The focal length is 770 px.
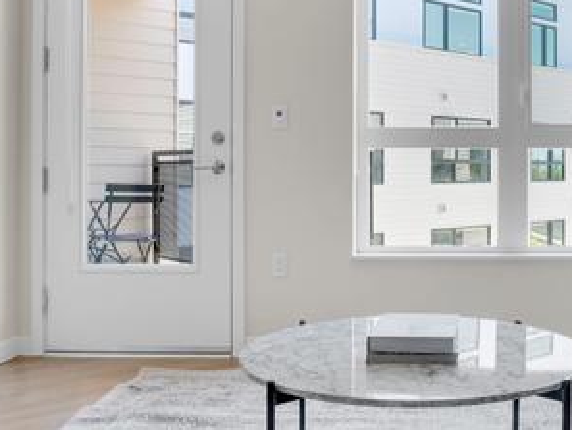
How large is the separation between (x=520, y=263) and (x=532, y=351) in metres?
1.78

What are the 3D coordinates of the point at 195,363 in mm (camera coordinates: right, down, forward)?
(-391, 675, 3763)

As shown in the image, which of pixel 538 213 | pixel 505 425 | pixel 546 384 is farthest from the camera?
pixel 538 213

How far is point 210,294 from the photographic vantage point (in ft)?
12.8

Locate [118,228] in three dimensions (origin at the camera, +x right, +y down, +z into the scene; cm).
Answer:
(-79, 6, 401)

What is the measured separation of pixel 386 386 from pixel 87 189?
2.67 m

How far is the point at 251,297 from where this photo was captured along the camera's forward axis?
3854mm

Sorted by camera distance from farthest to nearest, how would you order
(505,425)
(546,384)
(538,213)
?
1. (538,213)
2. (505,425)
3. (546,384)

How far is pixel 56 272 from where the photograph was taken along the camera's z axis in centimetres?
405

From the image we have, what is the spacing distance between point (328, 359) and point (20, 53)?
274 cm

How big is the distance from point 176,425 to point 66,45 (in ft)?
6.65

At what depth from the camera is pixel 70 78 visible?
3.97m

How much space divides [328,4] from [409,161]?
0.85 meters

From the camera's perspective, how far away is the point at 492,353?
190cm

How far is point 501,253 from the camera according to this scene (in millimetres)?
3658

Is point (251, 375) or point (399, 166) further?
point (399, 166)

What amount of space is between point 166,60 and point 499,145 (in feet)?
5.51

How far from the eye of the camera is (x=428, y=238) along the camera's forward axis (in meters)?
3.79

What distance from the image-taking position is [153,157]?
12.9 feet

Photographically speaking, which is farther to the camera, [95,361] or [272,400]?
[95,361]

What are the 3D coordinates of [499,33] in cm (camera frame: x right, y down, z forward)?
(105, -89, 363)

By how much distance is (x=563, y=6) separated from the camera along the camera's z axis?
3.58 metres

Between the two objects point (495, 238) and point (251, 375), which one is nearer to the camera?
point (251, 375)
